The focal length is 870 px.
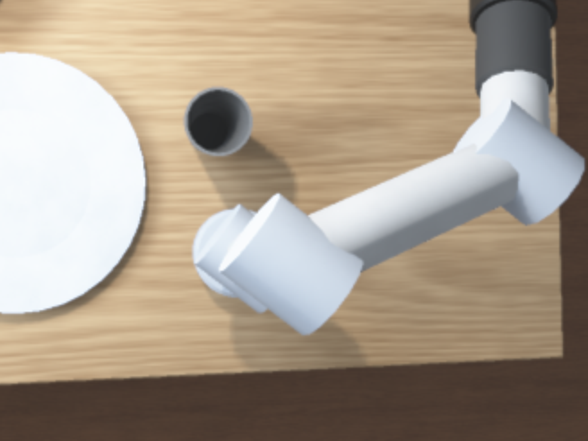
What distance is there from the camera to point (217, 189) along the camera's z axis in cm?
92.8

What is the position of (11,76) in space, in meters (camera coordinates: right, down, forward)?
(-0.291, -0.149, 0.875)

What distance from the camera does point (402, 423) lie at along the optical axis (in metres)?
1.739

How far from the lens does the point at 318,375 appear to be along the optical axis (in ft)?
5.601

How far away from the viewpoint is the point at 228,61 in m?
0.927

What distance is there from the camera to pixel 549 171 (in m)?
0.679

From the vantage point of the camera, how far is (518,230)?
988mm

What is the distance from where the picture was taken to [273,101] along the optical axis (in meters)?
0.937

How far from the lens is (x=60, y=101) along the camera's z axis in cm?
88.7

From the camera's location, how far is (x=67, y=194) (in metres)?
0.896
